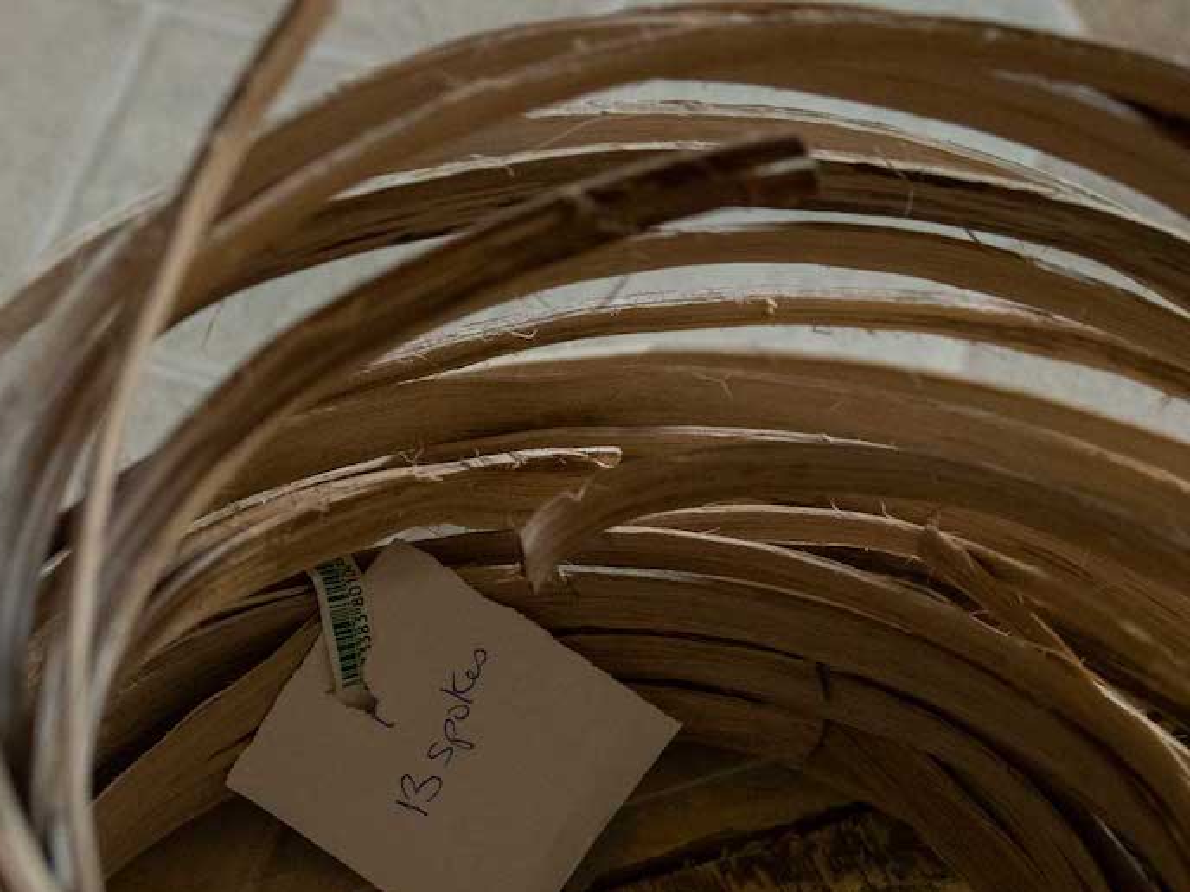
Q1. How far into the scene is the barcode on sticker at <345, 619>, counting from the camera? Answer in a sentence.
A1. From the lens, the barcode on sticker at <345, 619> is about 59.5 centimetres away.

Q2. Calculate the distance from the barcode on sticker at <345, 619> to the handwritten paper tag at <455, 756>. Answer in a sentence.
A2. The straight-line distance between the barcode on sticker at <345, 619> and the handwritten paper tag at <455, 756> is 3.6 centimetres.

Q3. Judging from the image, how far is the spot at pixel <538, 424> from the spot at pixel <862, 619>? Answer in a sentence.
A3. A straight line from the spot at pixel <538, 424> to the spot at pixel <862, 619> would be 7.4 centimetres long.

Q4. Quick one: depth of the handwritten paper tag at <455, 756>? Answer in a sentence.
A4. The handwritten paper tag at <455, 756> sits 60.3 centimetres from the camera.

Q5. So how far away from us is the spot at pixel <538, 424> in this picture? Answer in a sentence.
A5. From the lens, the spot at pixel <538, 424> is about 58.7 centimetres away.

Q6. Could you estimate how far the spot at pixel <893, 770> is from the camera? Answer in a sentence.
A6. The spot at pixel <893, 770> has a depth from the camera of 60.4 centimetres.

